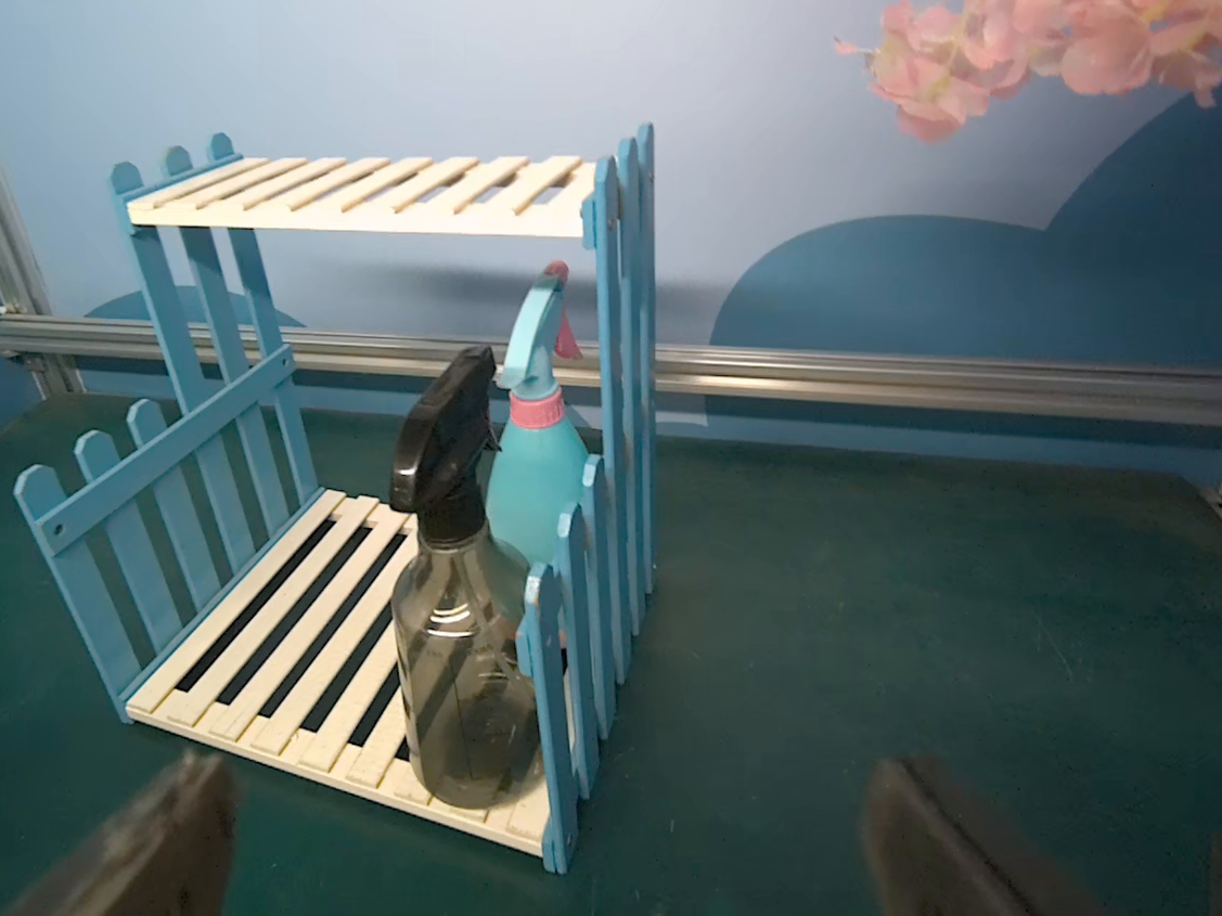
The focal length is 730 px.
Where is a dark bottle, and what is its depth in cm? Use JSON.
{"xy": [463, 671], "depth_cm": 35.4}
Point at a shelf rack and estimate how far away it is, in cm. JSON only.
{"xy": [374, 196], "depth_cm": 39.6}
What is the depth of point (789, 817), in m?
0.377
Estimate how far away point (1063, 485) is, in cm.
58.8
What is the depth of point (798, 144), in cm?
56.9
